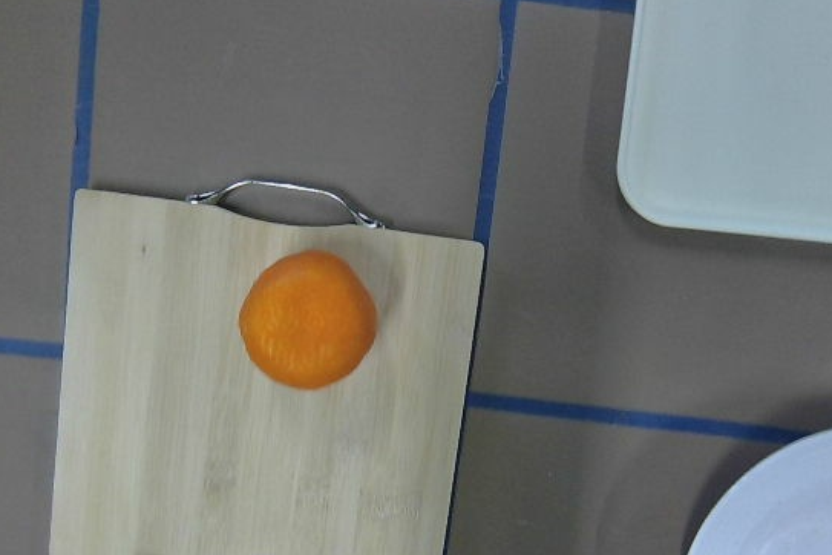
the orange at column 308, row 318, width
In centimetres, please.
Roughly 7.0 centimetres

